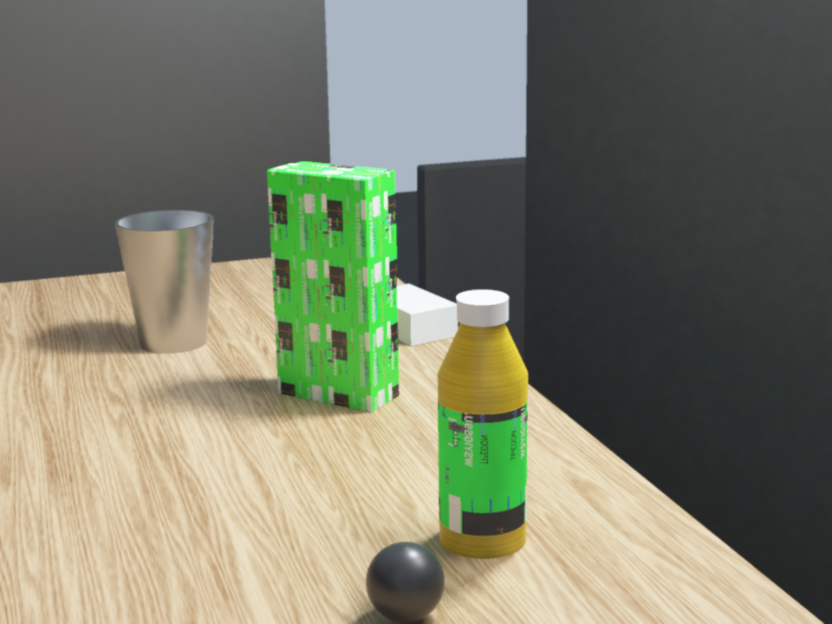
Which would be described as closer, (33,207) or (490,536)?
(490,536)

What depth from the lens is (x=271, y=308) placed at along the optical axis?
127.6cm

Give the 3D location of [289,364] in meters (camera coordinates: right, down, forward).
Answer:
(-0.101, 0.042, 1.029)

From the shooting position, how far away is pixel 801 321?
1045 millimetres

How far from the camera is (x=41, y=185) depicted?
1.540 m

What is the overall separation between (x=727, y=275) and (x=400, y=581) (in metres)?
0.572

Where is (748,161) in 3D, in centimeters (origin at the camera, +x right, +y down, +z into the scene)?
(28.0, -12.7, 109.3)

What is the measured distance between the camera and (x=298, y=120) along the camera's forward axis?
161.7 centimetres

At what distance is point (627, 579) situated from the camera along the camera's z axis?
74.1cm

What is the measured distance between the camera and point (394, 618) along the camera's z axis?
2.253 feet

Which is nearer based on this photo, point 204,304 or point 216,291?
point 204,304

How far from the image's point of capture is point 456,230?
2337mm

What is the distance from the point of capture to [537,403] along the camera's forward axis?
1.013 metres

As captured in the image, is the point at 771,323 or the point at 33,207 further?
the point at 33,207

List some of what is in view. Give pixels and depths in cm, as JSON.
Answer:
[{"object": "ball", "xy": [405, 581], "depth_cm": 67.8}]

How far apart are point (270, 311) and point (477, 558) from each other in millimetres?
548

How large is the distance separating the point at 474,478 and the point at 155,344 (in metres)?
0.476

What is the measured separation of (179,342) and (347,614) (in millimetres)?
487
